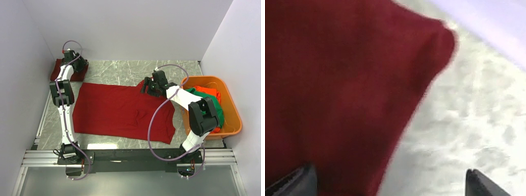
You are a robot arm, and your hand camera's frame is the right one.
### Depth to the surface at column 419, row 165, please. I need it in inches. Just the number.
7.4

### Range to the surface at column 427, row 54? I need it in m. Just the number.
0.185

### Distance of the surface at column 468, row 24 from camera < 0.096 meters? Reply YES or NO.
NO

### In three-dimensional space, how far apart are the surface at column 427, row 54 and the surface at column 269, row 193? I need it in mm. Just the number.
101

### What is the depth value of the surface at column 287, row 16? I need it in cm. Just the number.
14.7

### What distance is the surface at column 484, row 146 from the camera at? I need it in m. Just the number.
0.211

